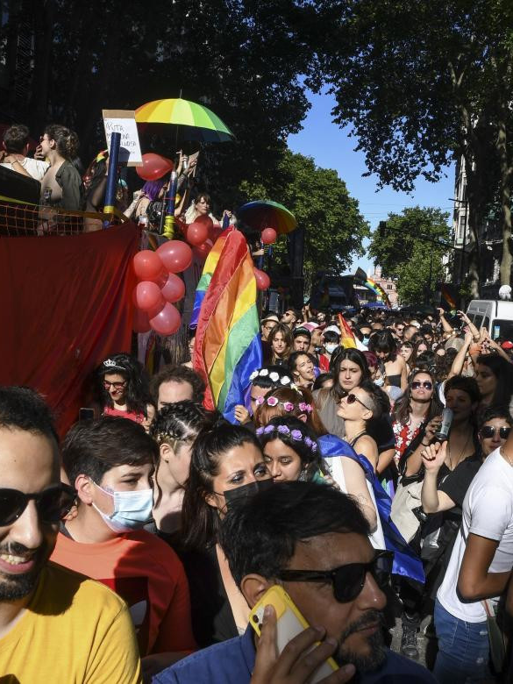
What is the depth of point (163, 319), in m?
7.551
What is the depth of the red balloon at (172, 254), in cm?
738.3
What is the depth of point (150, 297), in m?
7.008
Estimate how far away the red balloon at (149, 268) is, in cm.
697.7
